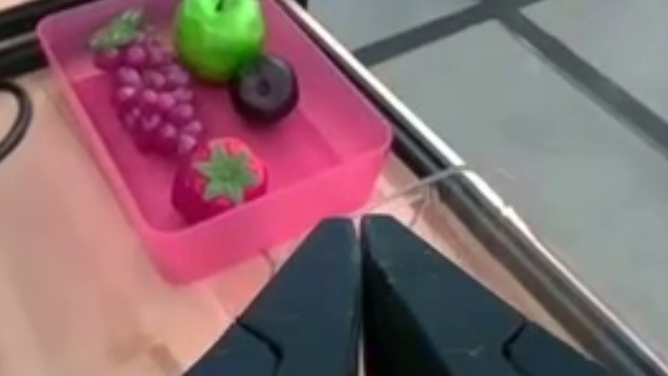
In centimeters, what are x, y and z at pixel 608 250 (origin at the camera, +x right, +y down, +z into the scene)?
(54.7, 12.1, 169.5)

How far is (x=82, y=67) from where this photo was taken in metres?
0.67

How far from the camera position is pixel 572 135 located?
1908 mm

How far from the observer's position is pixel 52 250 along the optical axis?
0.58 meters

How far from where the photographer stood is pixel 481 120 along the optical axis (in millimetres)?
1922

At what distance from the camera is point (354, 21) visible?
7.064 feet

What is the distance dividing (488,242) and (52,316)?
0.30 metres

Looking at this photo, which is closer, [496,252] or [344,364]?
[344,364]

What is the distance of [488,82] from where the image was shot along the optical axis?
6.608 feet

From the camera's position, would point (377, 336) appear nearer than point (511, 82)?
Yes

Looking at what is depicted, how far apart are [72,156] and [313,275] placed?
0.59m

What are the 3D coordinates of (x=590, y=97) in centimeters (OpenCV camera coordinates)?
(61.3, -21.9, 200.0)

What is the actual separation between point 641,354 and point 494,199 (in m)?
0.15

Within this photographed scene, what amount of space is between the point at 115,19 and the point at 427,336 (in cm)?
64.5

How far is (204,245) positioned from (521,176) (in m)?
1.37

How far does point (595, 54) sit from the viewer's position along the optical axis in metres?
2.11

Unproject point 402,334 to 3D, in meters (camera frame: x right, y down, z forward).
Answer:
(0.007, 0.015, 0.086)

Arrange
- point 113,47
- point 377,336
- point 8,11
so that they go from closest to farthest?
1. point 377,336
2. point 113,47
3. point 8,11

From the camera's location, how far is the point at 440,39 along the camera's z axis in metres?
2.12

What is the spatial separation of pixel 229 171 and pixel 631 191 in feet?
4.70

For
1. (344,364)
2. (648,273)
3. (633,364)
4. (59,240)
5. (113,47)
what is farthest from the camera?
(648,273)

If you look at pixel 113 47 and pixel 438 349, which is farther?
pixel 113 47

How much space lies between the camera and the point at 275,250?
23.24 inches
